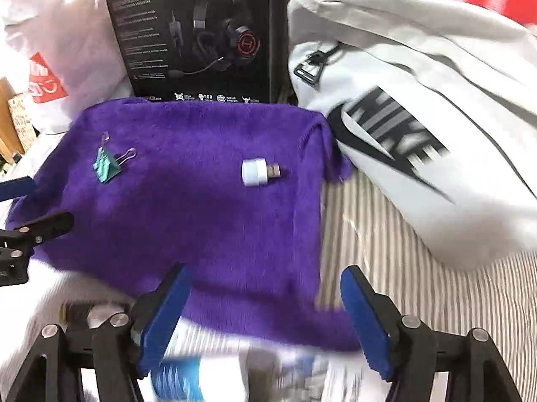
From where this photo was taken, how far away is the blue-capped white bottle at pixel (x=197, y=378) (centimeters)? 12.9 centimeters.
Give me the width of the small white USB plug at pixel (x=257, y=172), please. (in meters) 0.025 meters.
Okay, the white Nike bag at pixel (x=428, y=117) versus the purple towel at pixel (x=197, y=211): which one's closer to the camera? The white Nike bag.
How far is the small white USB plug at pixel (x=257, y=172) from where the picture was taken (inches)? 9.3 inches.
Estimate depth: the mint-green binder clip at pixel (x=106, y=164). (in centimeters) 25.0 centimeters.
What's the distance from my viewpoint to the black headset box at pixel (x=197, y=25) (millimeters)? 234 millimeters.
